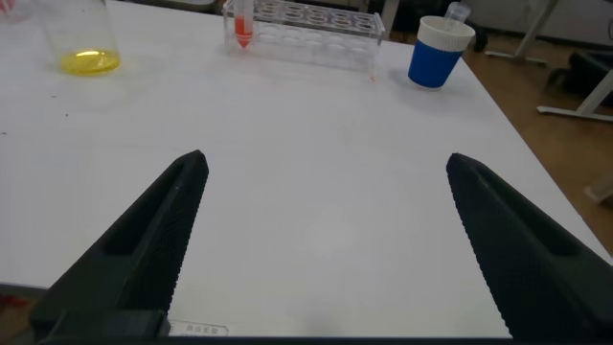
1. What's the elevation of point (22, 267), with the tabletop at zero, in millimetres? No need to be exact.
0 mm
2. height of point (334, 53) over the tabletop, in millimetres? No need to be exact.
16 mm
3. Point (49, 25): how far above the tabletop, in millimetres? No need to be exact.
62 mm
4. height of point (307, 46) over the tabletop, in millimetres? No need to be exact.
23 mm
